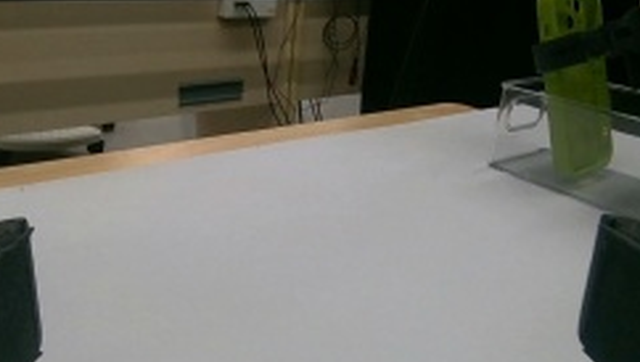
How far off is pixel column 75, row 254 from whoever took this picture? 31.8 centimeters
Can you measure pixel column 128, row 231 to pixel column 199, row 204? 6.1 centimeters
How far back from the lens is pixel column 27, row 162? 199.7 centimeters
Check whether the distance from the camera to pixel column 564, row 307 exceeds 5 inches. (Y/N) Y
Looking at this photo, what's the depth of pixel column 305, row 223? 38.9 centimeters
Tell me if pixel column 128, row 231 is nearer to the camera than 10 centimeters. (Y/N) N
